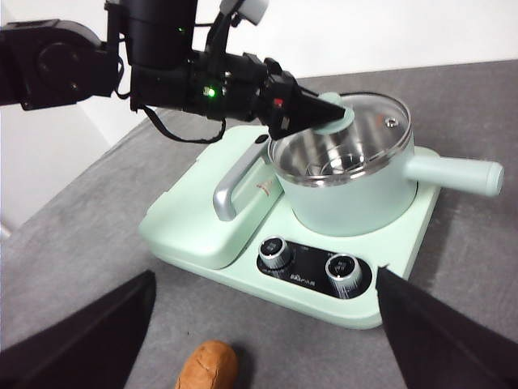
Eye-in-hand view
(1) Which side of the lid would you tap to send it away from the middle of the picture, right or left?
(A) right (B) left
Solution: B
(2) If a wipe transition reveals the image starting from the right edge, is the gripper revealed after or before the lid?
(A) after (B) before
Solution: A
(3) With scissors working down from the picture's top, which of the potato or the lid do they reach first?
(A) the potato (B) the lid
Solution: B
